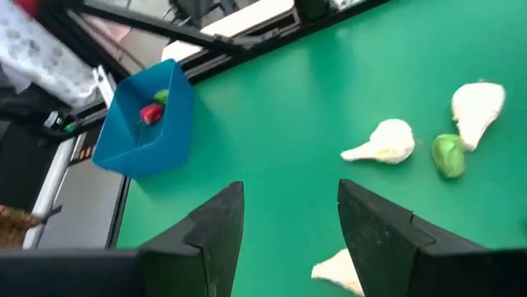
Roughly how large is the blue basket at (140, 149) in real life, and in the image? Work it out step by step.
Physical size ≈ 20.4 cm
Edges: (132, 178), (171, 60)
Size in pixels = √((171 − 132)² + (178 − 60)²) = 124 px
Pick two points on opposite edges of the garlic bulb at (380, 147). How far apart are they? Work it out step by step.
Physical size ≈ 3.4 cm
Edges: (371, 135), (392, 163)
Size in pixels = √((392 − 371)² + (163 − 135)²) = 35 px
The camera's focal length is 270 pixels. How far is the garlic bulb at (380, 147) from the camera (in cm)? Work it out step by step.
Distance = focal length × physical size / size in pixels = 270 × 3.4 / 35 = 26.2 cm
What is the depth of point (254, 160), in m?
0.353
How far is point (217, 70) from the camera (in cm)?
47.9
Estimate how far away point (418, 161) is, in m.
0.268
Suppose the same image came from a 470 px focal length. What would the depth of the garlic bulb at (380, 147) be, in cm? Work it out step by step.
Distance = focal length × physical size / size in pixels = 470 × 3.4 / 35 = 45.7 cm
